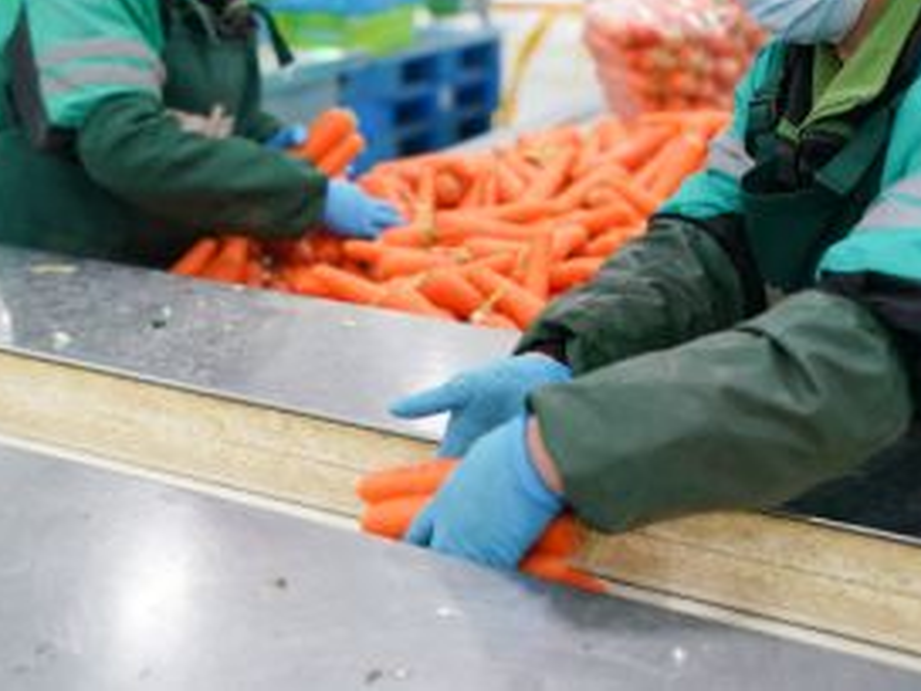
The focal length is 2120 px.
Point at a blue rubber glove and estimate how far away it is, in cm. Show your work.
Position in the image: (482, 398)
Endpoints: (401, 418), (563, 367)
Size in the image = sqrt((563 - 401)**2 + (418 - 367)**2) = 170 px
True size ~ 12.2 cm
Distance = focal length * true size / size in the image = 2120 * 12.2 / 170 = 152.1 cm
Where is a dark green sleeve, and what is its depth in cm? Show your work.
Position in the image: (729, 414)
Endpoints: (557, 462), (902, 367)
Size in the image = sqrt((902 - 557)**2 + (462 - 367)**2) = 358 px
True size ~ 23.1 cm
Distance = focal length * true size / size in the image = 2120 * 23.1 / 358 = 136.8 cm
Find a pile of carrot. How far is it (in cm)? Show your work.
Position in the image: (499, 221)
Endpoints: (208, 276), (722, 127)
Size in the image = sqrt((722 - 208)**2 + (276 - 127)**2) = 535 px
True size ~ 64.8 cm
Distance = focal length * true size / size in the image = 2120 * 64.8 / 535 = 256.8 cm
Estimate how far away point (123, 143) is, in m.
2.194
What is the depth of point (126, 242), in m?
2.413
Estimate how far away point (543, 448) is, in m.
1.378
